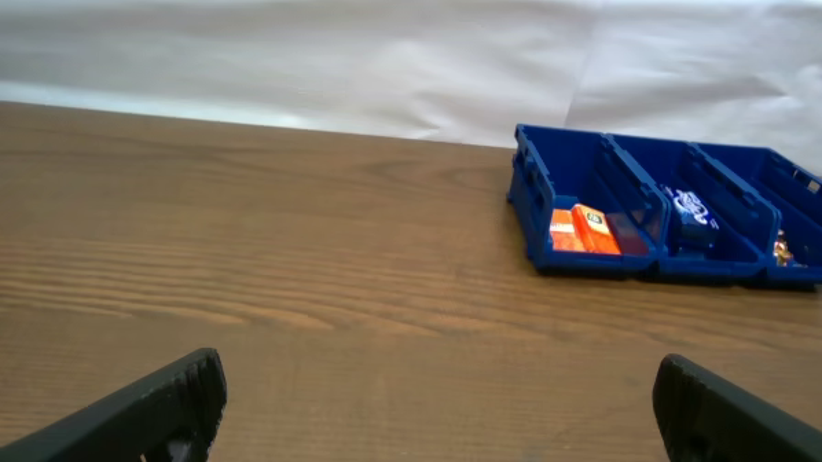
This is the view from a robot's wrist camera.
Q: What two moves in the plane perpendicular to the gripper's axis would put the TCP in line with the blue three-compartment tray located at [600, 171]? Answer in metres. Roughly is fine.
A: right by 0.15 metres, down by 0.09 metres
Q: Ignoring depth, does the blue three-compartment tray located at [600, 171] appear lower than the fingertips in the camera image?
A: no
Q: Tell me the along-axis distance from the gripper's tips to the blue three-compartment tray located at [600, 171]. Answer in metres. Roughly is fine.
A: 0.37 metres
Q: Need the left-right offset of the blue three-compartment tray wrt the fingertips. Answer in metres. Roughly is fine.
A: right by 0.15 metres
